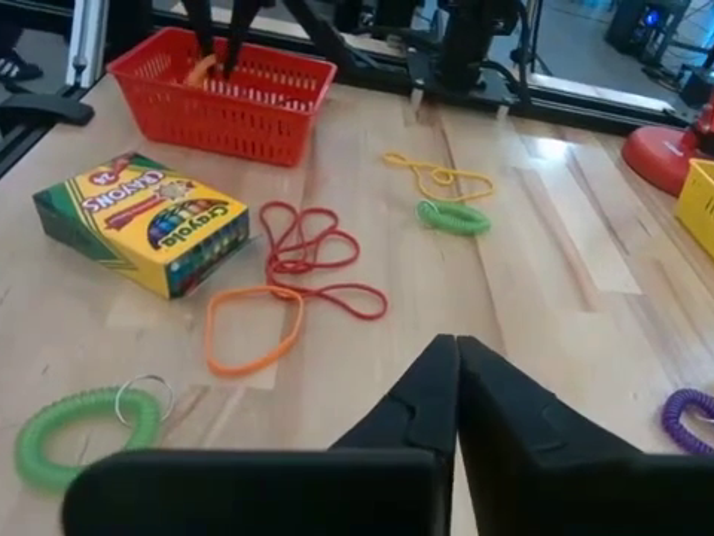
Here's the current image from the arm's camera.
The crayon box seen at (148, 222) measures 103mm across.
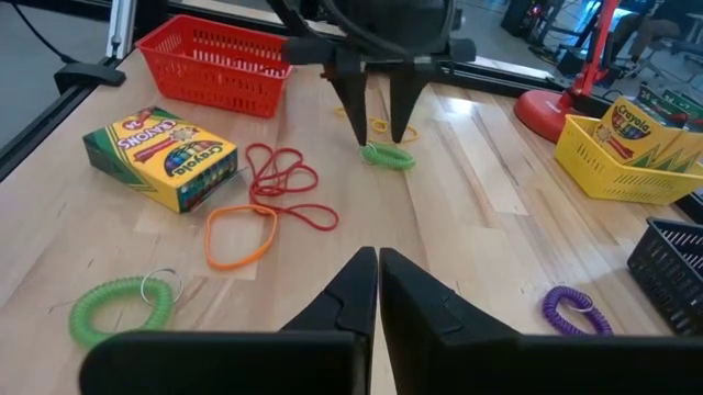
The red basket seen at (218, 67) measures 145mm across.
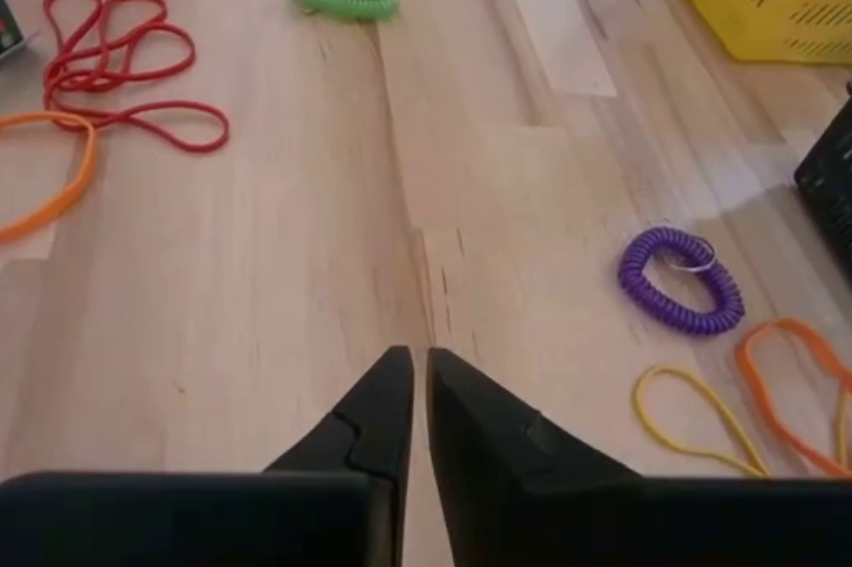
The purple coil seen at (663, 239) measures 52mm across.
